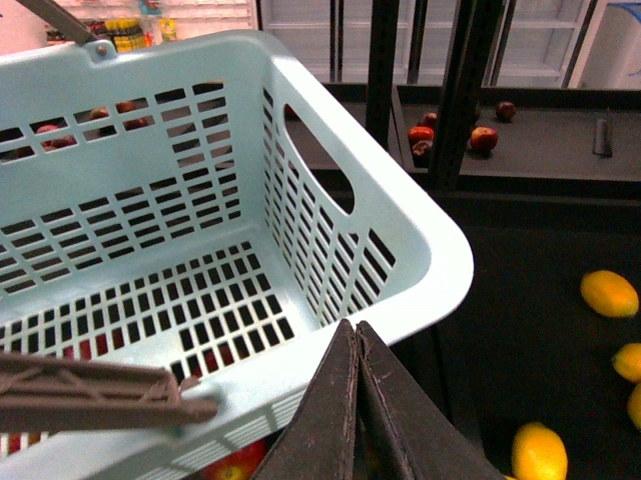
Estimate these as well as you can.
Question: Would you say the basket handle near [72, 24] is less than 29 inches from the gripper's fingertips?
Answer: Yes

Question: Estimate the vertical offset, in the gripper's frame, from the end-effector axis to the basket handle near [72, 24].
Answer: Up: 2.6 inches

